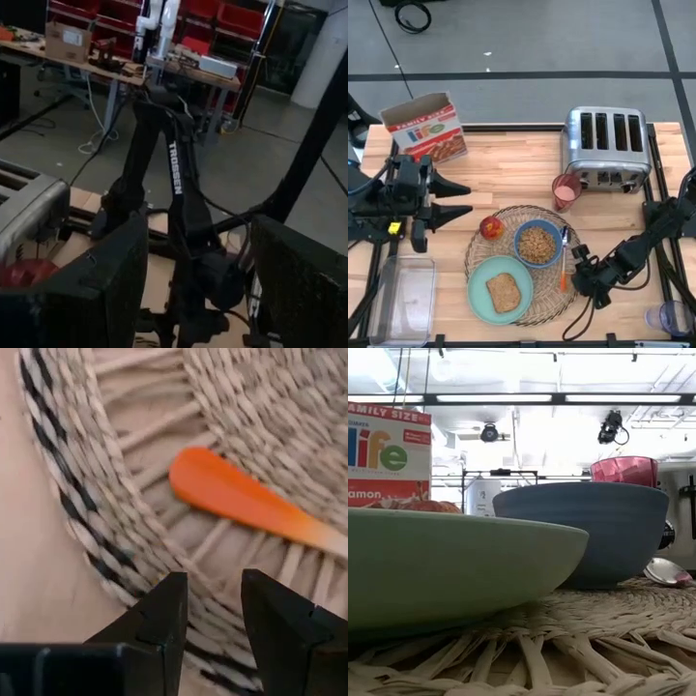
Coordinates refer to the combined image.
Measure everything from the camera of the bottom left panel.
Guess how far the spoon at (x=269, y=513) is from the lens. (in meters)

0.113 meters

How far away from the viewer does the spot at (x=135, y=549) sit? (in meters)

0.113 meters

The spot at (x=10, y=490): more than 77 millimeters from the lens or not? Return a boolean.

true

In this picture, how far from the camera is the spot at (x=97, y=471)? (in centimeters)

11.7 centimeters

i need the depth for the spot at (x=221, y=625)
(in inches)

4.3 inches

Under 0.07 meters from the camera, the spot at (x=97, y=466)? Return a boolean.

false

